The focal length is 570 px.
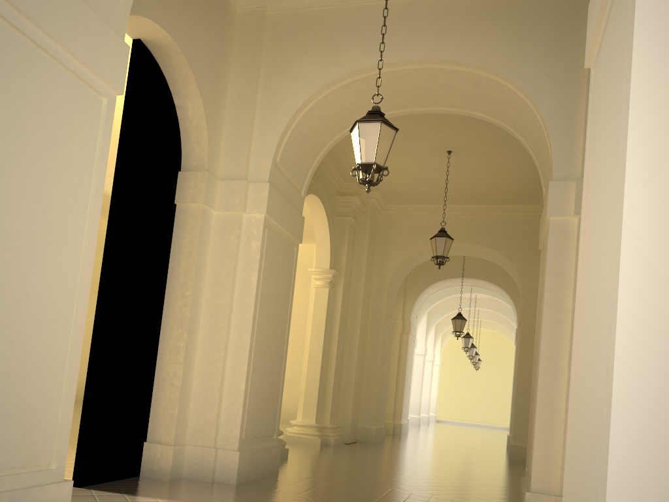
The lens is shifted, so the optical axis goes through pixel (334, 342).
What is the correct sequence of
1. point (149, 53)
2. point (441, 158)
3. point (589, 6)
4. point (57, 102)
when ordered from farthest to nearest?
point (441, 158) > point (149, 53) > point (57, 102) > point (589, 6)

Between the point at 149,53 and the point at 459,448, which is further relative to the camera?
the point at 459,448

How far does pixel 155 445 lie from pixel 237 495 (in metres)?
1.36

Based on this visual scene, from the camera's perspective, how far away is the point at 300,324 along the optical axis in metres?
21.2

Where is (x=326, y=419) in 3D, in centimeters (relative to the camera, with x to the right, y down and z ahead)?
(-19, 191, 1409)

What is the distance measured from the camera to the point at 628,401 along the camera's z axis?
7.07 ft

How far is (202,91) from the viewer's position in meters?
7.26

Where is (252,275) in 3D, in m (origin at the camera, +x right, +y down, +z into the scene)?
(-1.09, -0.89, 7.62)

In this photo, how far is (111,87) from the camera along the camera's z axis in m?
4.63

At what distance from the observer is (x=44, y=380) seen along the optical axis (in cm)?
418

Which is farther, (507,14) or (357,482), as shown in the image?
(357,482)

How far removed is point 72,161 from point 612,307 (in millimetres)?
3857

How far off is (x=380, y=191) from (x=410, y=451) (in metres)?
6.73

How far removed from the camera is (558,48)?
684 centimetres

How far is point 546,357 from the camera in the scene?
6.50m

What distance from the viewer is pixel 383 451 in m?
13.6

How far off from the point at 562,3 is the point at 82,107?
5776 millimetres

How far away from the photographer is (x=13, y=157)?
3784mm

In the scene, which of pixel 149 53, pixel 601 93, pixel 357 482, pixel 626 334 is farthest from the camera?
pixel 357 482

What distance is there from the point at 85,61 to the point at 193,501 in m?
4.24

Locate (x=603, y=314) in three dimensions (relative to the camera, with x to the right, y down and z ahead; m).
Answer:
(1.17, -0.12, 2.49)

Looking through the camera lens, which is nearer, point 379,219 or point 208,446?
point 208,446

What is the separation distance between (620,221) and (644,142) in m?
0.32
